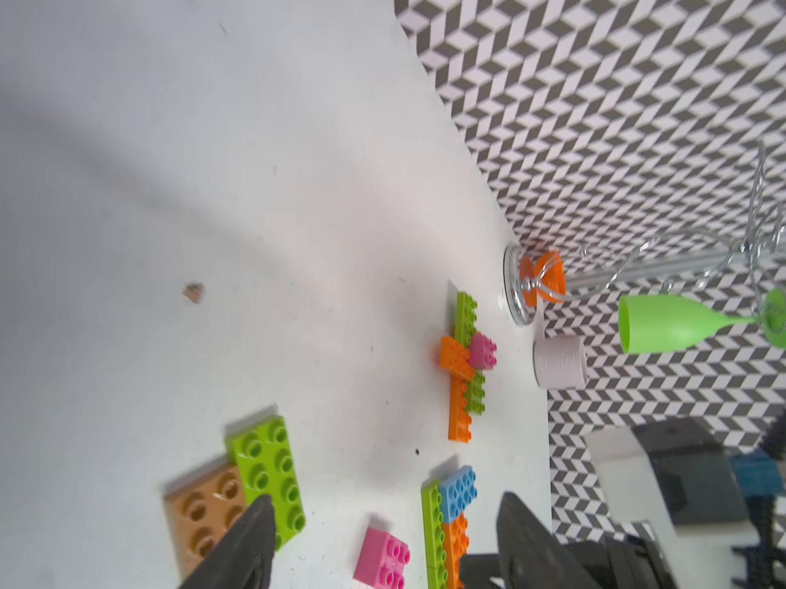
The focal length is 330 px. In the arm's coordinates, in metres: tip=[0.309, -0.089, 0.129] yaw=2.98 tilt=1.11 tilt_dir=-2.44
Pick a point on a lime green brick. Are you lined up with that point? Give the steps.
Lime green brick: at (259, 450)
Where the gripper would land if lowered straight down: (179, 461)
Gap right in the image: about 0.035 m
Gap up in the image: about 0.003 m
Image right, in the arm's axes = (cos(yaw), sin(yaw)) = (cos(2.98), sin(2.98)) = (-0.987, 0.161)
Image up, in the arm's axes = (-sin(yaw), cos(yaw)) = (-0.161, -0.987)
Move = gap right * image right + gap up * image up = 0.035 * (-0.987, 0.161) + 0.003 * (-0.161, -0.987) = (-0.035, 0.003) m
Goal = tip + move = (0.309, -0.089) + (-0.035, 0.003) = (0.274, -0.086) m
Length of the move = sqrt((-0.035)^2 + 0.003^2) = 0.035 m
Lined up (within 0.02 m)? 0.035 >= 0.02, so no
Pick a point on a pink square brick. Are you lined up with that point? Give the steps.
Pink square brick: at (386, 554)
Where the gripper would land if lowered straight down: (179, 461)
Gap right in the image: about 0.149 m
Gap up in the image: about -0.072 m
Image right, in the arm's axes = (cos(yaw), sin(yaw)) = (cos(2.98), sin(2.98)) = (-0.987, 0.161)
Image up, in the arm's axes = (-sin(yaw), cos(yaw)) = (-0.161, -0.987)
Move = gap right * image right + gap up * image up = 0.149 * (-0.987, 0.161) + (-0.072) * (-0.161, -0.987) = (-0.135, 0.095) m
Goal = tip + move = (0.309, -0.089) + (-0.135, 0.095) = (0.174, 0.006) m
Length of the move = sqrt((-0.135)^2 + 0.095^2) = 0.165 m
Lined up (within 0.02 m)? 0.165 >= 0.02, so no
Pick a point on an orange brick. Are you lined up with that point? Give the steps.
Orange brick: at (456, 356)
Where the gripper would land if lowered straight down: (179, 461)
Gap right in the image: about 0.269 m
Gap up in the image: about 0.075 m
Image right, in the arm's axes = (cos(yaw), sin(yaw)) = (cos(2.98), sin(2.98)) = (-0.987, 0.161)
Image up, in the arm's axes = (-sin(yaw), cos(yaw)) = (-0.161, -0.987)
Move = gap right * image right + gap up * image up = 0.269 * (-0.987, 0.161) + 0.075 * (-0.161, -0.987) = (-0.278, -0.031) m
Goal = tip + move = (0.309, -0.089) + (-0.278, -0.031) = (0.031, -0.120) m
Length of the move = sqrt((-0.278)^2 + (-0.031)^2) = 0.280 m
Lined up (within 0.02 m)? 0.280 >= 0.02, so no
